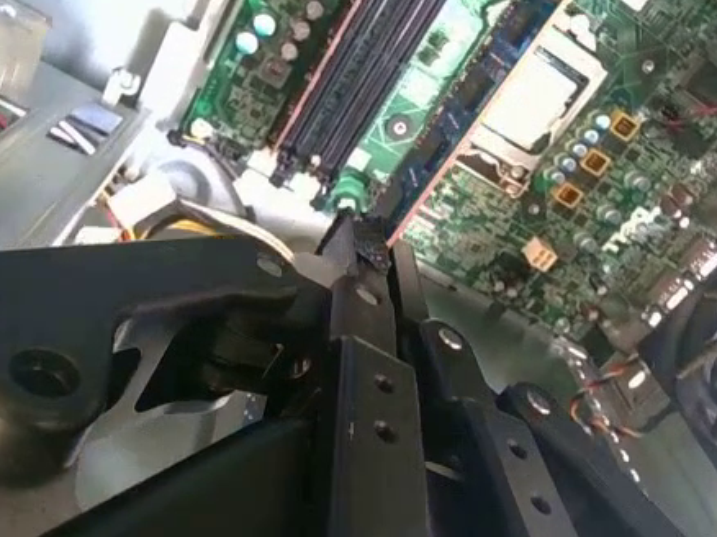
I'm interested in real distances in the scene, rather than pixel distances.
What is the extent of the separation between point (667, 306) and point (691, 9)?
5.53 inches

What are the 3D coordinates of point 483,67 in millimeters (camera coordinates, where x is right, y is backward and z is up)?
(30, -159, 49)

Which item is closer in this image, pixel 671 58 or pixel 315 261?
pixel 315 261

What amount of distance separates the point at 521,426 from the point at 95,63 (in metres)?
0.254

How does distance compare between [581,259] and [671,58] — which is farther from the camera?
[581,259]

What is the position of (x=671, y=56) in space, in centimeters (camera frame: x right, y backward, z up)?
(13.0, -27.3, 8.8)

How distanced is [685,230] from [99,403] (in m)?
0.303

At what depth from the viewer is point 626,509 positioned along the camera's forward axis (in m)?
0.095

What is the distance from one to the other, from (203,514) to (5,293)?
3.6 centimetres

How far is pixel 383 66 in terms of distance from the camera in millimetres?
263

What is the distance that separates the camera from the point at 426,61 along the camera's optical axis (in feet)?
0.883

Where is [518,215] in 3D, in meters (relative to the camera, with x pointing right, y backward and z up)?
(0.074, -0.305, 0.025)

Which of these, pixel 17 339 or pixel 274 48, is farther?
pixel 274 48

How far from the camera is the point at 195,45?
0.878ft

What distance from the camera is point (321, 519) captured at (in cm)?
6.6

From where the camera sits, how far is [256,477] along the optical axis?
0.075 meters

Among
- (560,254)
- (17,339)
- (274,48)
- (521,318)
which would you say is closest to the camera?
(17,339)

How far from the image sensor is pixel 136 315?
86mm

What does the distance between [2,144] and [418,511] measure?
0.616 ft

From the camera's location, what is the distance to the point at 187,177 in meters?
0.299

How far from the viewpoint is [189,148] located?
0.291 m

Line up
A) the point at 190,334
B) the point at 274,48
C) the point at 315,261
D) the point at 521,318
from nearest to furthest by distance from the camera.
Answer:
the point at 190,334
the point at 315,261
the point at 274,48
the point at 521,318

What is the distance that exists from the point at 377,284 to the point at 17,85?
16.7cm
